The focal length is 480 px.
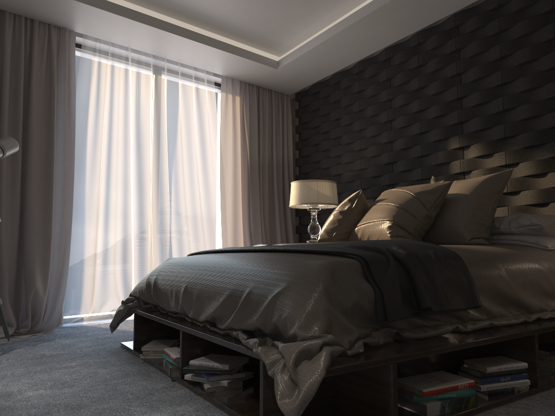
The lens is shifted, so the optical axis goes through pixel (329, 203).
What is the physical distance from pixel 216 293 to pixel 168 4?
301cm

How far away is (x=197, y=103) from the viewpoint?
499 cm

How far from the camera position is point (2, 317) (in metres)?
3.21

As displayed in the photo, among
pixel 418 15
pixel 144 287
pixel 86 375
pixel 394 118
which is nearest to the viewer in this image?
pixel 86 375

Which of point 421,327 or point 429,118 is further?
point 429,118

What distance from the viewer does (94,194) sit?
412 cm

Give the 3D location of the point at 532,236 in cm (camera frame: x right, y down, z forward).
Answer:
(116, 19, 274)

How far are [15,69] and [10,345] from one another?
83.9 inches

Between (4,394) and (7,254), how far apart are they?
182 cm

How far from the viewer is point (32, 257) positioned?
11.8 feet

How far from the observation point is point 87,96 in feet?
13.7

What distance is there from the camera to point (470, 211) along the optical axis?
2.83 meters

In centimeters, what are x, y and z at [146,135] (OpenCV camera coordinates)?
(-172, -64, 448)

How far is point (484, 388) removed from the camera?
73.4 inches

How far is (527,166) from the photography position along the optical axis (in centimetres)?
326

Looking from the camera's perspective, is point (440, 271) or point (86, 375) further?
point (86, 375)

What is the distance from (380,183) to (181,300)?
2.59m

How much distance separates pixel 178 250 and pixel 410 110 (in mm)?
2606

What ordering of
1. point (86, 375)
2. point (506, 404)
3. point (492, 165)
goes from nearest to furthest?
point (506, 404) < point (86, 375) < point (492, 165)

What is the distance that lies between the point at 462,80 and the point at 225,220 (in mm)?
2762

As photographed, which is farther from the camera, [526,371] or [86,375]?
[86,375]

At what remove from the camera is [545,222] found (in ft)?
8.87

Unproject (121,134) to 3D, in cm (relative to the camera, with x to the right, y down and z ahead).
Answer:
(-191, -63, 436)
